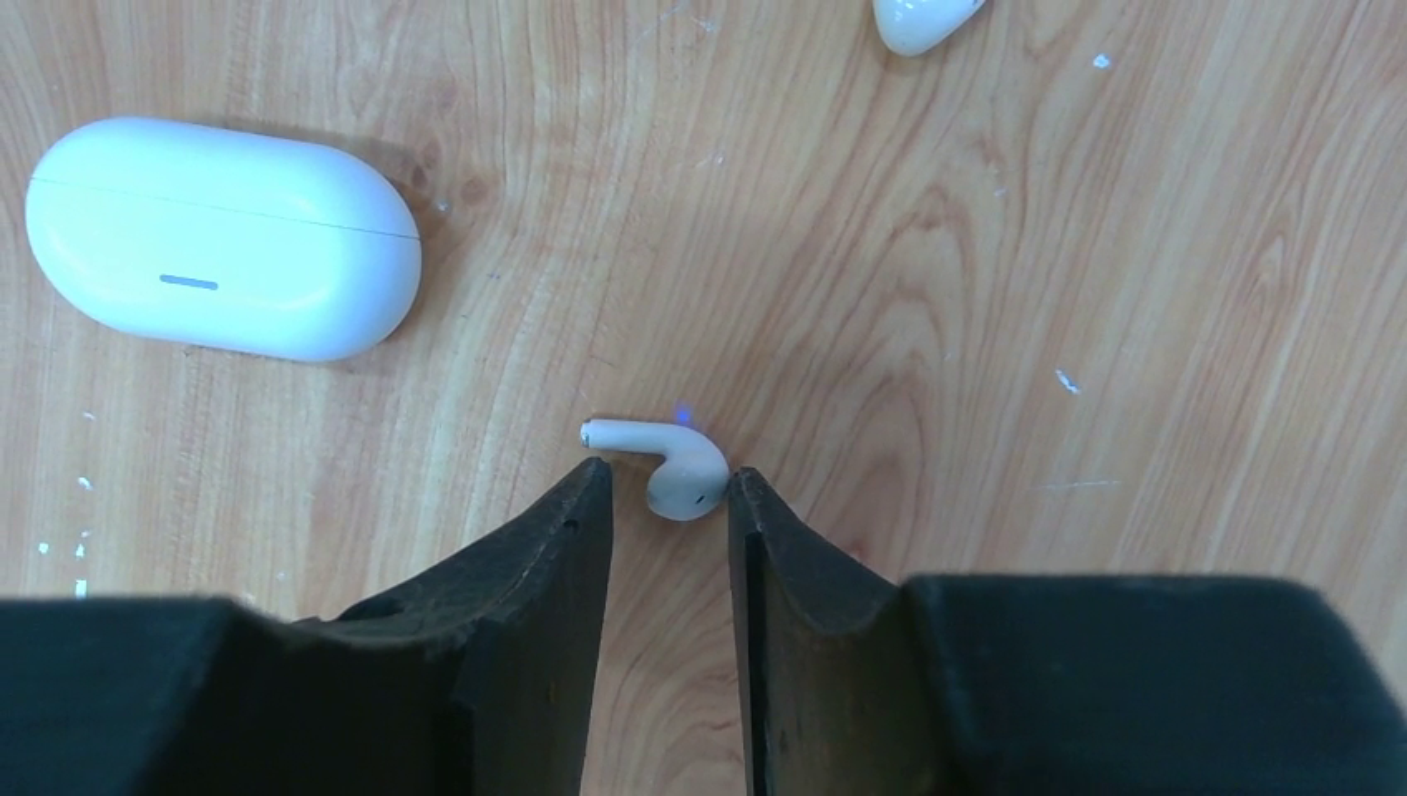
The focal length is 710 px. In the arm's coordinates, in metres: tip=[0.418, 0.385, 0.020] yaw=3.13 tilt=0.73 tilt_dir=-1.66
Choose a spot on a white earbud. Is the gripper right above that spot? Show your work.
White earbud: pixel (686, 488)
Spot straight below the gripper: (667, 478)
Gap right in the image: about 0.003 m
Gap up in the image: about -0.002 m
Image right, in the arm's axes = (cos(yaw), sin(yaw)) = (cos(3.13), sin(3.13)) = (-1.000, 0.012)
Image up, in the arm's axes = (-sin(yaw), cos(yaw)) = (-0.012, -1.000)
Move = gap right * image right + gap up * image up = 0.003 * (-1.000, 0.012) + (-0.002) * (-0.012, -1.000) = (-0.003, 0.002) m
Target = tip + move = (0.418, 0.385) + (-0.003, 0.002) = (0.415, 0.387) m
Distance to move = sqrt((-0.003)^2 + 0.002^2) = 0.004 m
Lined up (within 0.02 m)? 0.004 < 0.02, so yes
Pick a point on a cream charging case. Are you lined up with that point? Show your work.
Cream charging case: pixel (221, 239)
Spot straight below the gripper: (667, 478)
Gap right in the image: about -0.077 m
Gap up in the image: about 0.049 m
Image right, in the arm's axes = (cos(yaw), sin(yaw)) = (cos(3.13), sin(3.13)) = (-1.000, 0.012)
Image up, in the arm's axes = (-sin(yaw), cos(yaw)) = (-0.012, -1.000)
Move = gap right * image right + gap up * image up = -0.077 * (-1.000, 0.012) + 0.049 * (-0.012, -1.000) = (0.076, -0.050) m
Target = tip + move = (0.418, 0.385) + (0.076, -0.050) = (0.494, 0.335) m
Distance to move = sqrt(0.076^2 + (-0.050)^2) = 0.091 m
Lined up (within 0.02 m)? 0.091 >= 0.02, so no
